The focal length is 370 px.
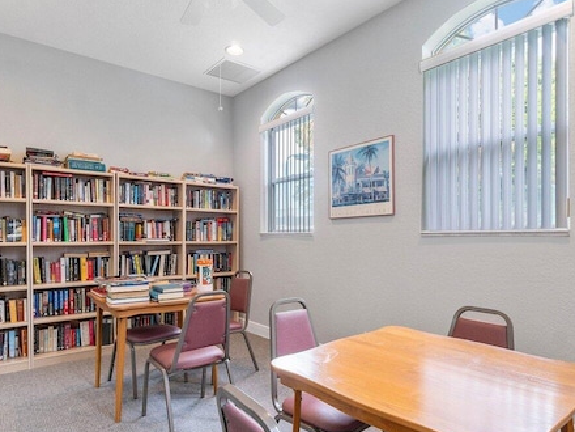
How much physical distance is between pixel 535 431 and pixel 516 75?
2249mm

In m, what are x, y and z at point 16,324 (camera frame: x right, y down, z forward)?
(-2.43, 0.97, 3.36)

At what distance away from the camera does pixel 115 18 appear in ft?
10.9

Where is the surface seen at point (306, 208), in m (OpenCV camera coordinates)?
(0.21, -0.08, 4.06)

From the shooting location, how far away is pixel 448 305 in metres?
2.65

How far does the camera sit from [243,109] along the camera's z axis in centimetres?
499

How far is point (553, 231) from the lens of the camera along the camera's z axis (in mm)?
2157

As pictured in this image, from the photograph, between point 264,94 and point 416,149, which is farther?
point 264,94

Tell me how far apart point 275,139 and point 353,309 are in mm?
2286

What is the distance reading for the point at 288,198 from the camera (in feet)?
14.3

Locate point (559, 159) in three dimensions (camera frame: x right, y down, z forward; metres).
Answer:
(1.65, -0.34, 2.20)

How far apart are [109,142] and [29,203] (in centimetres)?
110

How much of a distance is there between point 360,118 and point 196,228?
2378mm

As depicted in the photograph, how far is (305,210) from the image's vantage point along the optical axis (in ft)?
13.4

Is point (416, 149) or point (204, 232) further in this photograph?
point (204, 232)

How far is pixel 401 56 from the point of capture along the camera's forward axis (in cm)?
302

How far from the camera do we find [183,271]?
433 centimetres

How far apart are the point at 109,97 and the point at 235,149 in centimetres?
163

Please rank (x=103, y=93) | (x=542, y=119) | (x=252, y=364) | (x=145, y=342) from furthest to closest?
(x=103, y=93), (x=252, y=364), (x=145, y=342), (x=542, y=119)

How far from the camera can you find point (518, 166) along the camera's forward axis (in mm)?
2371

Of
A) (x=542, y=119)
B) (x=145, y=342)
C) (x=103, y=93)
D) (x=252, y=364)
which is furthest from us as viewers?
(x=103, y=93)

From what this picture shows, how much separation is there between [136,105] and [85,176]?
1075 mm

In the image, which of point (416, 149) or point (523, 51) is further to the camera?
point (416, 149)
